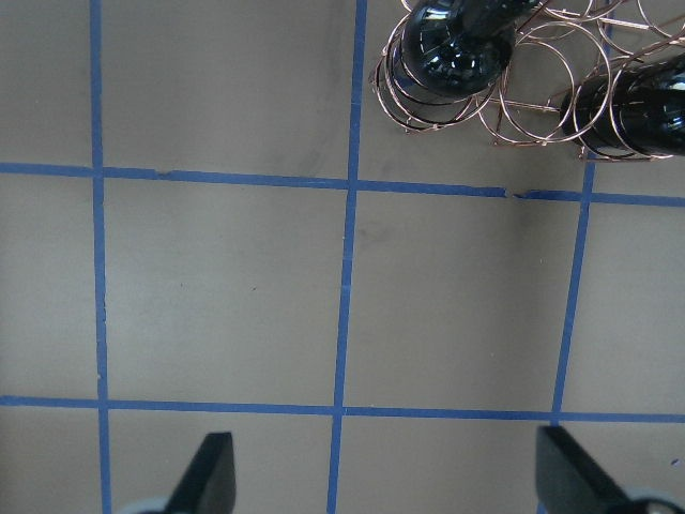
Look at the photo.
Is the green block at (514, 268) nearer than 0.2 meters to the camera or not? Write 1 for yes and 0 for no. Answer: I can't see the green block here.
